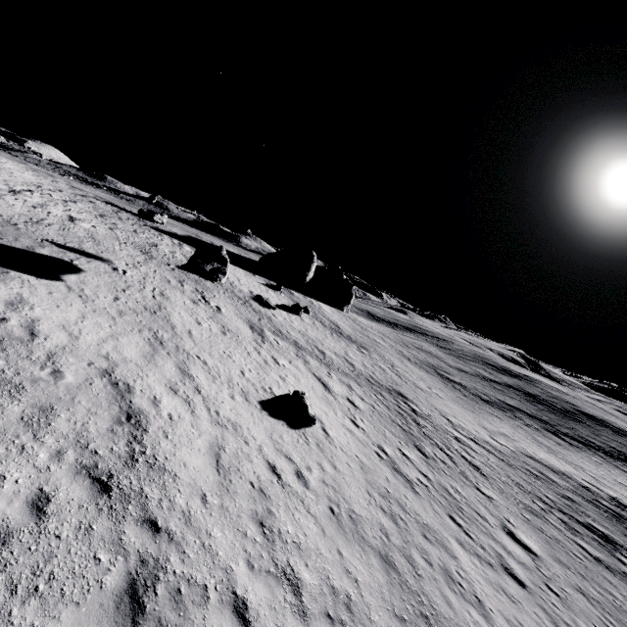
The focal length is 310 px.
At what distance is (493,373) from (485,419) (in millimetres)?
34903

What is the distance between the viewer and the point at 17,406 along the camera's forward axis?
7008mm

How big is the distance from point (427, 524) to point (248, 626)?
8.45 m

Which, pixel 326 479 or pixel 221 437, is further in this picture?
pixel 326 479

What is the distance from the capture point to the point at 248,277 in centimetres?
3766

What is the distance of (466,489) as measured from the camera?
16.3m

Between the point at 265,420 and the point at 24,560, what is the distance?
7889 millimetres

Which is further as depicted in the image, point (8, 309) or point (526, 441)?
point (526, 441)

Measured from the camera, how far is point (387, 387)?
91.1 feet

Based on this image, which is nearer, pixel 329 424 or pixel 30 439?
pixel 30 439

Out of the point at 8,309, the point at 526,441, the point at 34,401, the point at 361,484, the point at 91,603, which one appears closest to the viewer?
the point at 91,603

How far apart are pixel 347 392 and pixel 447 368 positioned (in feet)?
122

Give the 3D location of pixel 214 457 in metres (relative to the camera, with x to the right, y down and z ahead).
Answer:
(-2.87, 4.15, 9.05)

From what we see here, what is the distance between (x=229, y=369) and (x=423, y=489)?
10.3 m

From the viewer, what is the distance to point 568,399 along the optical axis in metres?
60.8

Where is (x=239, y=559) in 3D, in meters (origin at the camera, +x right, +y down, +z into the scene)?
(-1.59, 5.31, 6.76)

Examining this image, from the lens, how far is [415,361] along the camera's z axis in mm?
47125

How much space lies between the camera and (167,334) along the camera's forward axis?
14023 mm

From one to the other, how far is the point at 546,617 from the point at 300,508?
30.0ft

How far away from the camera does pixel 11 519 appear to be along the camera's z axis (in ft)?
17.1

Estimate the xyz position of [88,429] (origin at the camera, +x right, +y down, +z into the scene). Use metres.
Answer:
(-5.39, 2.78, 7.52)

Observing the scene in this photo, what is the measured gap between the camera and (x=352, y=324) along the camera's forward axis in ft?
167

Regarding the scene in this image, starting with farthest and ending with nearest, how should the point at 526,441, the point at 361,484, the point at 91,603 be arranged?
the point at 526,441 → the point at 361,484 → the point at 91,603
